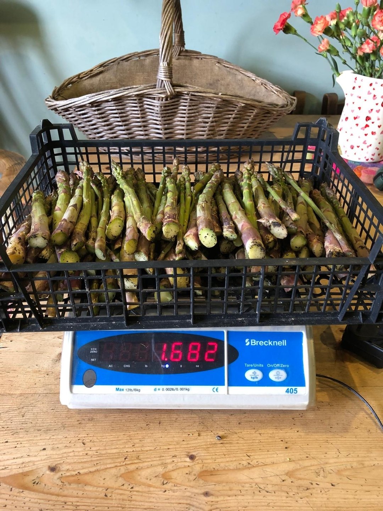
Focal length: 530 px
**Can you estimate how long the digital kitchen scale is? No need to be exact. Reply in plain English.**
About 236 mm.

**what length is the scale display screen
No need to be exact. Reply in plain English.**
around 151 mm

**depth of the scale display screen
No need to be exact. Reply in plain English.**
The camera is 503 mm from the scale display screen.

